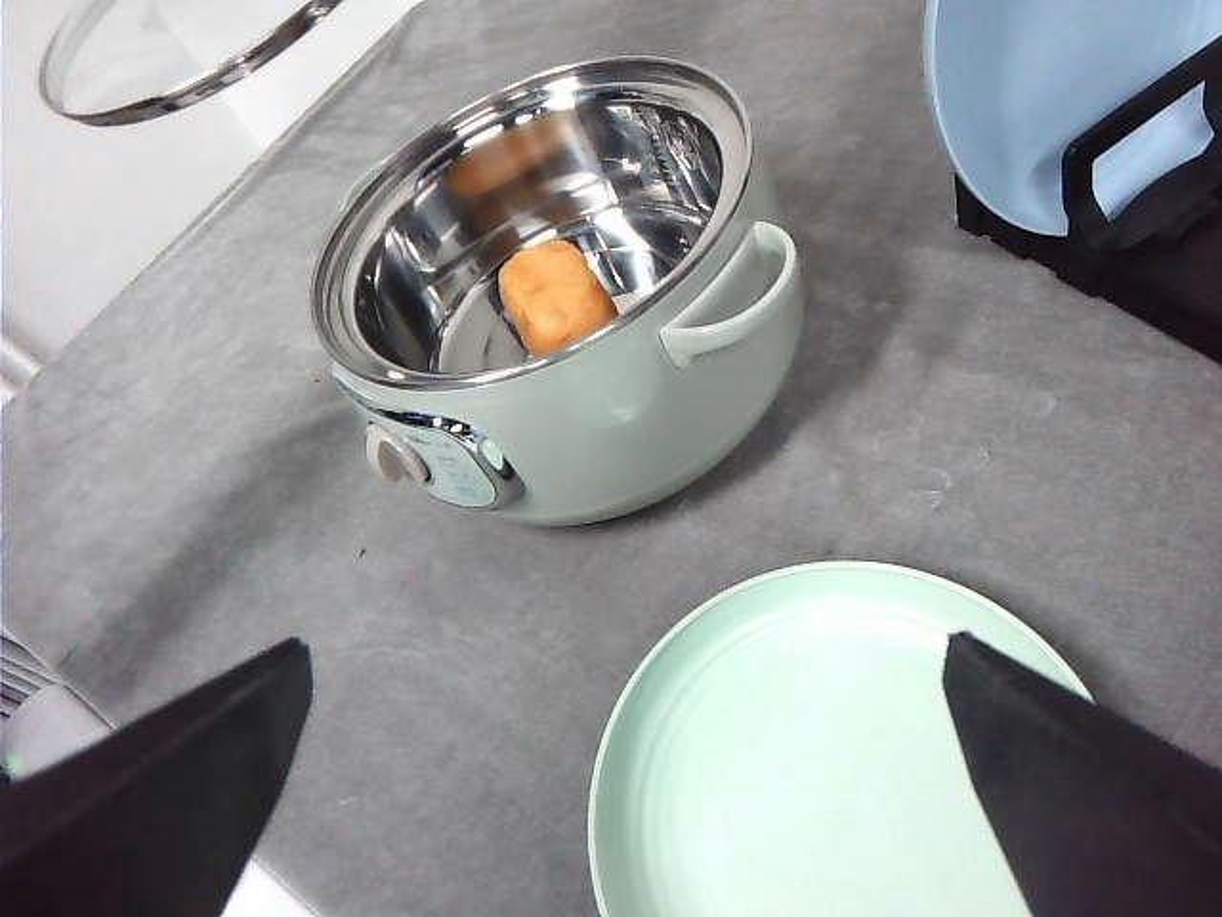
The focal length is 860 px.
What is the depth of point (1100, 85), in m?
0.44
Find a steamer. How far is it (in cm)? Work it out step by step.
Location: (575, 409)
Endpoints: (338, 385), (774, 222)
Span in the image = √((774 - 338)² + (385 - 222)²) = 465 px
True span ≈ 22.0 cm
Distance = focal length × true span / span in the image = 860 × 22.0 / 465 = 40.7 cm
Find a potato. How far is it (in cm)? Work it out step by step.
Location: (556, 291)
Endpoints: (511, 318), (591, 271)
Span in the image = √((591 - 511)² + (318 - 271)²) = 93 px
True span ≈ 4.9 cm
Distance = focal length × true span / span in the image = 860 × 4.9 / 93 = 45.3 cm
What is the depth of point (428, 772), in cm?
41.9
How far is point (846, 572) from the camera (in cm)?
37.8
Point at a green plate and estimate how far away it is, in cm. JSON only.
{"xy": [821, 747], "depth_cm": 35.8}
